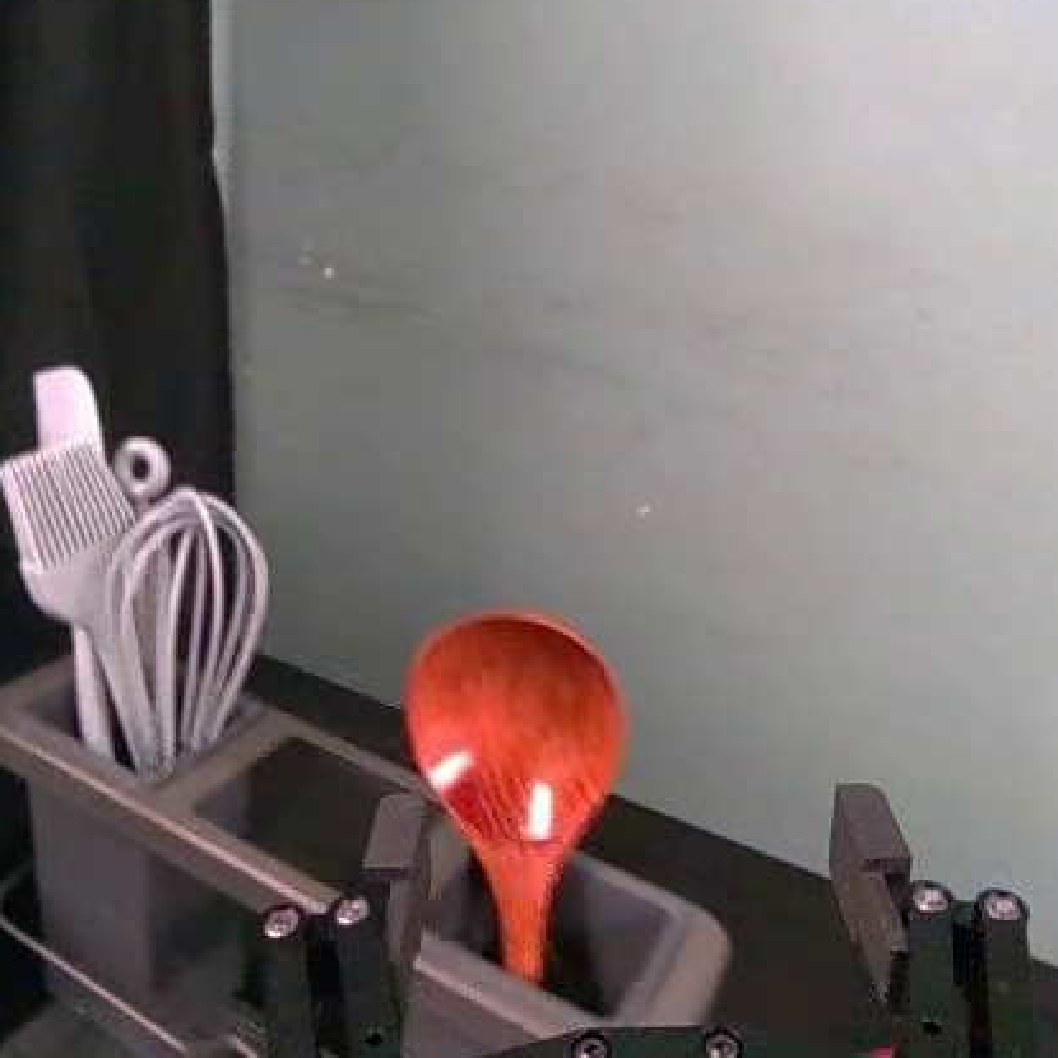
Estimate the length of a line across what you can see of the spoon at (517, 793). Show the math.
True size ≈ 5.2 cm
Edges: (454, 821), (626, 745)
Size in pixels = √((626 - 454)² + (821 - 745)²) = 188 px
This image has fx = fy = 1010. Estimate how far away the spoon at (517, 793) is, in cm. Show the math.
Distance = focal length × true size / size in pixels = 1010 × 5.2 / 188 = 27.9 cm
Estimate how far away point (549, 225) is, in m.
0.79
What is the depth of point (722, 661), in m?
0.84
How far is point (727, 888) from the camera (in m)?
0.51
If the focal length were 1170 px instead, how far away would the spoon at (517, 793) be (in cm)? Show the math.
Distance = focal length × true size / size in pixels = 1170 × 5.2 / 188 = 32.4 cm
